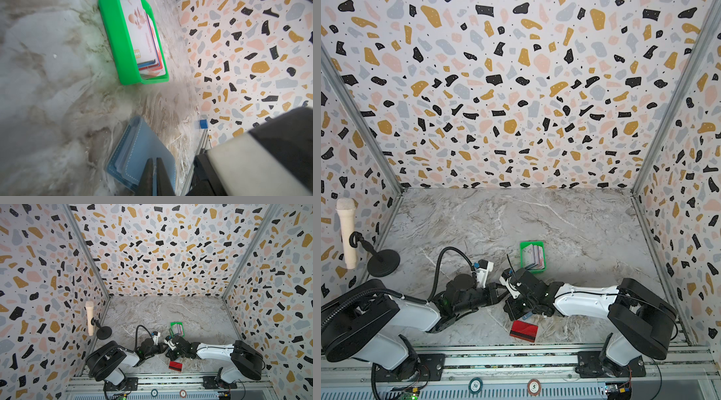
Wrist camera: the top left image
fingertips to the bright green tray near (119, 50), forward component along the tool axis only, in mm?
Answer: 90
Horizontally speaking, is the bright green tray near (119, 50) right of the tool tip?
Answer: No
